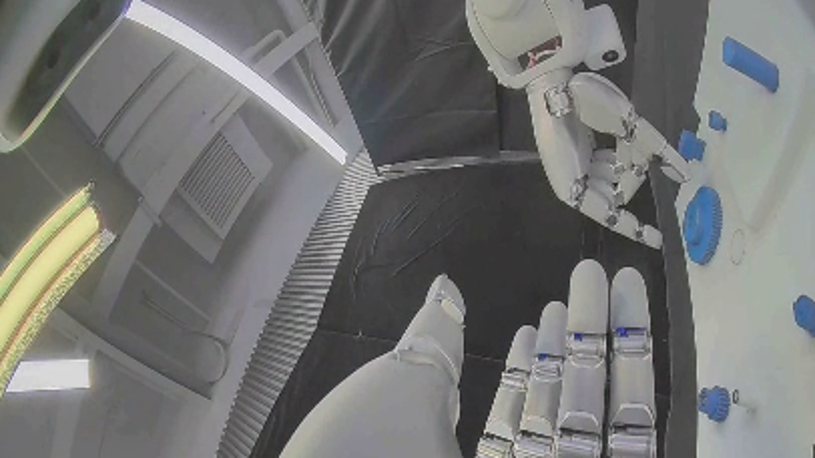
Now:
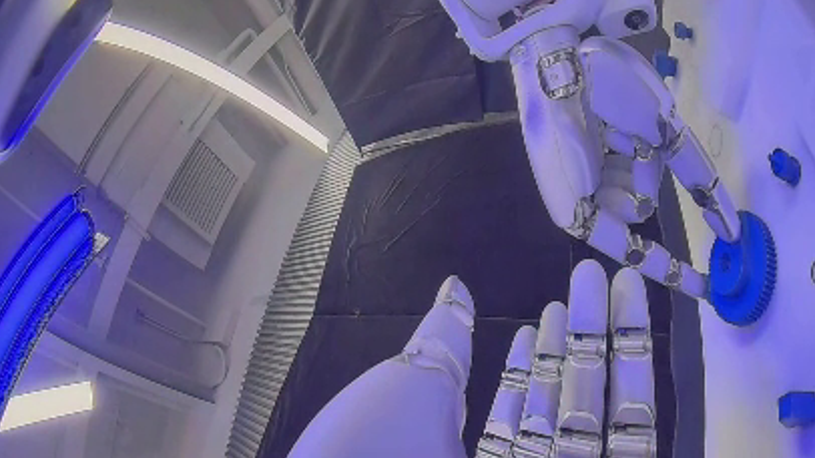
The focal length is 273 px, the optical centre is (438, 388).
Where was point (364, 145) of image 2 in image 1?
[381, 165]
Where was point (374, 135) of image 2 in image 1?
[392, 157]
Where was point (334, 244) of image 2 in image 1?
[343, 259]
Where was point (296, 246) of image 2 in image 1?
[305, 255]
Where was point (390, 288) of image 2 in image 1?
[394, 315]
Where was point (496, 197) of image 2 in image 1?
[507, 238]
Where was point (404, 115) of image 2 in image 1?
[423, 141]
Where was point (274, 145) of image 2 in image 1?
[292, 150]
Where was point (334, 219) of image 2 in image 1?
[345, 235]
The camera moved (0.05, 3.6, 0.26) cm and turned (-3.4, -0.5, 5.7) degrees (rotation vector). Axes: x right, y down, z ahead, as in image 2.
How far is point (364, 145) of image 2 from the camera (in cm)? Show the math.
In image 1: (381, 165)
Lens distortion: too large to triangulate
Depth ≈ 120.5 cm
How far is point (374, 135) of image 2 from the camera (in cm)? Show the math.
In image 1: (392, 157)
Lens distortion: too large to triangulate
Depth ≈ 114.6 cm
